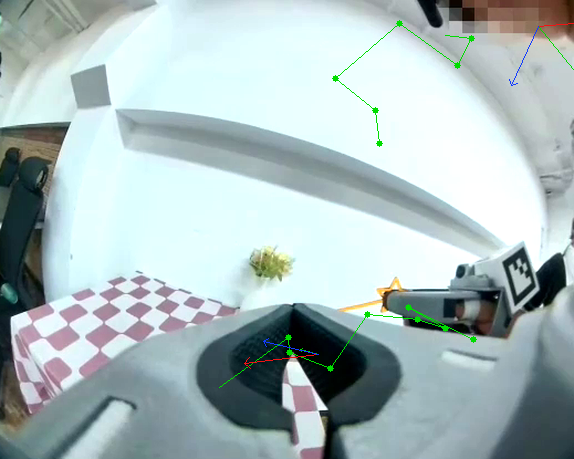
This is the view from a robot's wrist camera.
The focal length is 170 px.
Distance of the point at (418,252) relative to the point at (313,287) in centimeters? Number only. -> 63.0
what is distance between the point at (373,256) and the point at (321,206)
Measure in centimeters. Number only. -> 36.0
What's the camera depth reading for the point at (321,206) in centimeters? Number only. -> 73.0
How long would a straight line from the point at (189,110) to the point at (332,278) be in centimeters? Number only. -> 93.9
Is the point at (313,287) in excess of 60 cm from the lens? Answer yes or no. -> yes
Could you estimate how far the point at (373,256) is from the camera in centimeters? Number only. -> 75.7
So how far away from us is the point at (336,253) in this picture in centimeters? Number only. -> 74.1
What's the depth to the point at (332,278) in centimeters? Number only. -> 74.3
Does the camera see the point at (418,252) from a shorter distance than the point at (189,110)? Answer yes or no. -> no
